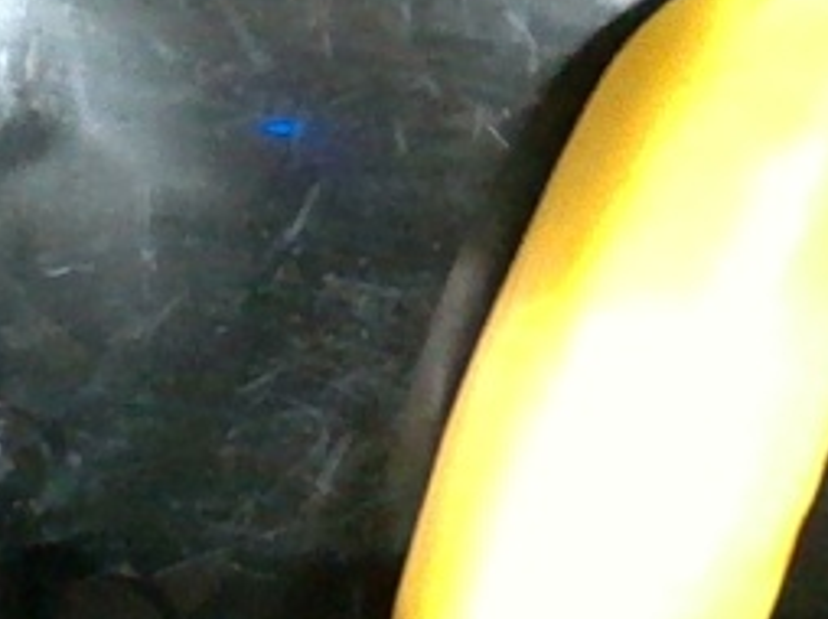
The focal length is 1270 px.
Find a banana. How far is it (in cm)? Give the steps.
Position in the image: (679, 337)
Edges: (467, 374), (817, 489)
Span in pixels = sqrt((817 - 467)^2 + (489 - 374)^2) = 368 px
Real span ≈ 3.7 cm
Distance = focal length * real span / span in pixels = 1270 * 3.7 / 368 = 12.8 cm
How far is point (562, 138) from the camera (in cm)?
15.6
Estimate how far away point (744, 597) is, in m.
0.120
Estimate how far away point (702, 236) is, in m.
0.119
